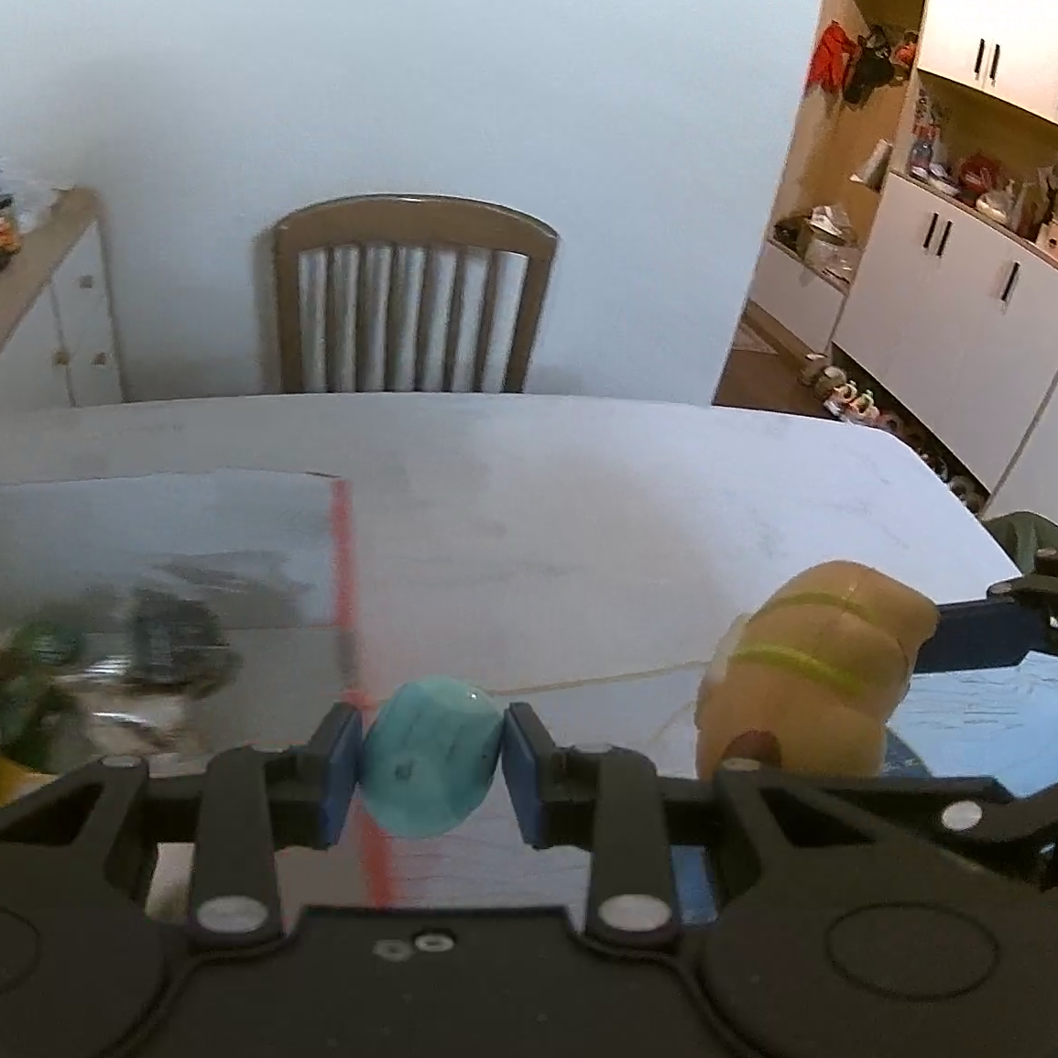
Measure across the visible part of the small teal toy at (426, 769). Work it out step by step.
True size: about 3.7 cm
Endpoints: (413, 837), (445, 677)
Apparent size = sqrt((445 - 413)^2 + (837 - 677)^2) = 163 px
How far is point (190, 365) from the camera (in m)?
1.18
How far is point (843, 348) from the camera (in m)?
2.31
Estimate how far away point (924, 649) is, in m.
0.15
